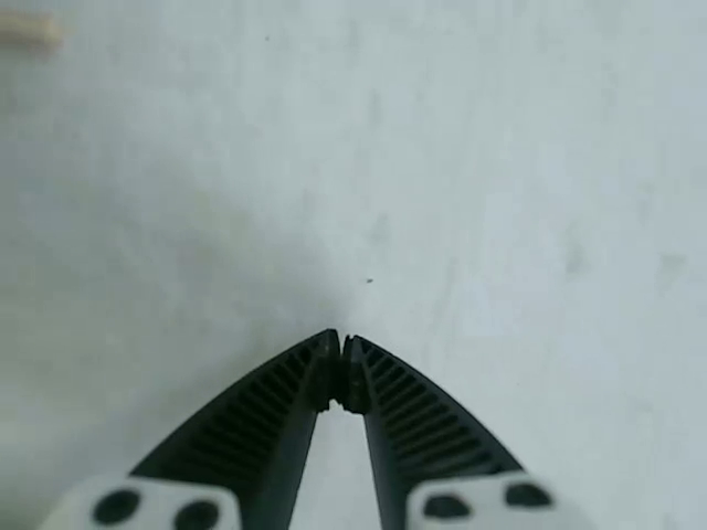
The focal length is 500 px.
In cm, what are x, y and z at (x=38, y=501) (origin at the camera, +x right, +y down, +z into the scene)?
(-8.6, 6.3, 13.1)

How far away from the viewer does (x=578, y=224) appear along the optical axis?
0.555 feet

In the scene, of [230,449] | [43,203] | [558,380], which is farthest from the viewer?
[558,380]

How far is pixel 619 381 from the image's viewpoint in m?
0.182

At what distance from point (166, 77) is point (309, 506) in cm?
12.8

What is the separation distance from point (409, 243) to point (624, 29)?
0.338 feet

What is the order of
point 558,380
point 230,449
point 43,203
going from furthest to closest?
point 558,380 → point 43,203 → point 230,449

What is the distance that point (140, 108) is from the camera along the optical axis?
0.127 metres

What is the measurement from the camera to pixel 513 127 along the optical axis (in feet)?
0.519

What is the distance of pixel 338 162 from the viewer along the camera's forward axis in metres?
0.143

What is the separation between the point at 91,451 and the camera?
134mm

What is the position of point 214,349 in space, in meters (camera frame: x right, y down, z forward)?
(-0.042, 0.024, 0.139)

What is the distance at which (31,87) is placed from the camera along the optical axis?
0.394 ft

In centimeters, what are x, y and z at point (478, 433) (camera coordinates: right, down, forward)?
(2.1, 3.1, 9.2)

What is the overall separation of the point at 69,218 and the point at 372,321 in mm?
86

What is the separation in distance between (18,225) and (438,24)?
4.93 inches

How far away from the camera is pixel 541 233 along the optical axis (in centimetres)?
16.5

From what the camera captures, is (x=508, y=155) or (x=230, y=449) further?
(x=508, y=155)

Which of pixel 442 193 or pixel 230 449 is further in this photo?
pixel 442 193

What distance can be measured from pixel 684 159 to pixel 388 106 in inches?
4.40

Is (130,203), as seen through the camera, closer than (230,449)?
No

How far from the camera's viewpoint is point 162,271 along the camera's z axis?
0.133 metres

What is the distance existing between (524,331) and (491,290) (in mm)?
19
